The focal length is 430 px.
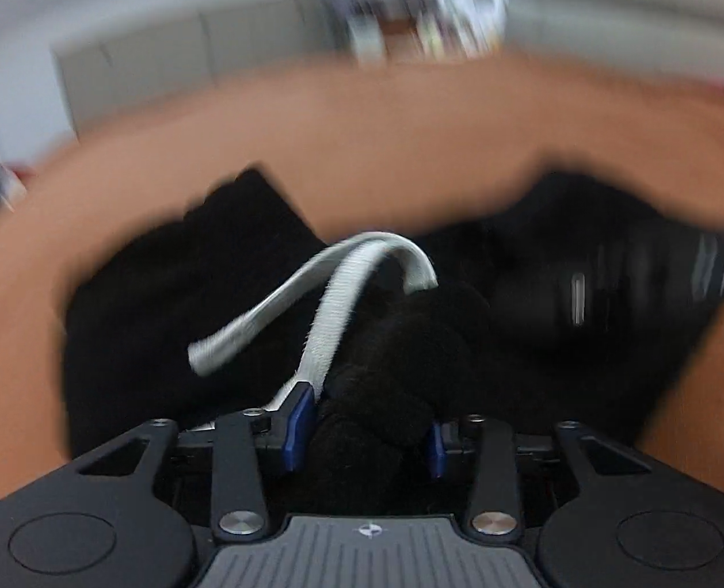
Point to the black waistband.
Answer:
[396,372]

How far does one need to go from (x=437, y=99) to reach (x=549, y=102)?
0.818 ft

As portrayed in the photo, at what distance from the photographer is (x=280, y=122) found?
2.441 ft

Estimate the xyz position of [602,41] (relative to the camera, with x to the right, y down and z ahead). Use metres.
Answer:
(0.917, -0.969, 1.239)

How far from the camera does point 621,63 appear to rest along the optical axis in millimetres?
1190

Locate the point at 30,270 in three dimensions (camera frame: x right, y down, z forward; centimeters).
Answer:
(-38.4, -2.7, 38.6)

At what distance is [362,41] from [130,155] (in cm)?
235.8

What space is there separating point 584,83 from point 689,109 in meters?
0.342

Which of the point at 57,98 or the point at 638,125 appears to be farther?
the point at 57,98

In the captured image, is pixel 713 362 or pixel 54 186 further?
pixel 54 186

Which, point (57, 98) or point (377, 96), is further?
point (57, 98)

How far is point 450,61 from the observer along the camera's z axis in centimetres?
133.6

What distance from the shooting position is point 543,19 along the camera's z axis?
146.2 centimetres

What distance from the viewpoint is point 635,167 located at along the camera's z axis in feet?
1.585

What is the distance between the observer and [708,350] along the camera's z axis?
20.1 cm

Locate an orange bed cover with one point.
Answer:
(425, 142)

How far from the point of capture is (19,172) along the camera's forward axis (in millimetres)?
2179

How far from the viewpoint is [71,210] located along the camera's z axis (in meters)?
0.518

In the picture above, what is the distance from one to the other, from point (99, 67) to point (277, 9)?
1.653m

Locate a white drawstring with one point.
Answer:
[344,286]
